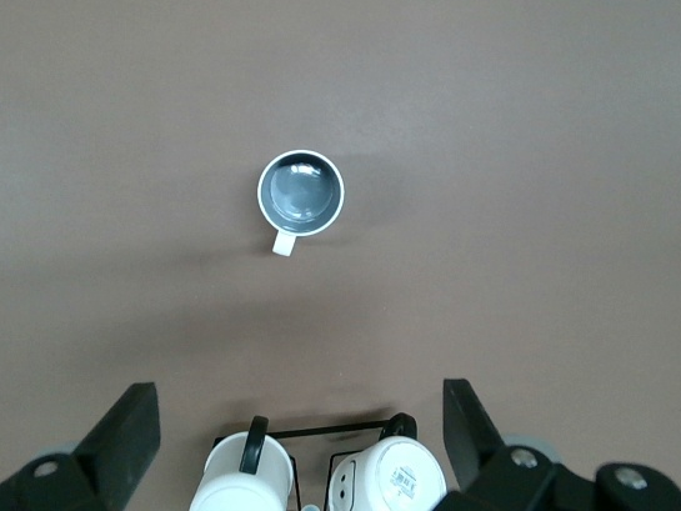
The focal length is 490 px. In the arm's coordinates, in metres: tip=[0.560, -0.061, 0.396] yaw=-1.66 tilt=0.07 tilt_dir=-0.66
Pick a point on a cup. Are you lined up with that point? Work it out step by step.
Cup: at (248, 474)
Where the gripper would land: (308, 243)
Offset right in the picture ≈ -0.057 m
Offset up in the picture ≈ -0.193 m
Picture right, in the arm's axes = (cos(yaw), sin(yaw)) = (cos(-1.66), sin(-1.66)) = (-0.089, -0.996)
Picture up, in the arm's axes = (-sin(yaw), cos(yaw)) = (0.996, -0.089)
Move = offset right × picture right + offset up × picture up = -0.057 × (-0.089, -0.996) + (-0.193) × (0.996, -0.089) = (-0.187, 0.074) m
Goal = tip + move = (0.560, -0.061) + (-0.187, 0.074) = (0.373, 0.013) m
Length of the move = √((-0.187)² + 0.074²) = 0.201 m
Lined up (within 0.02 m)? 0.201 ≥ 0.02, so no
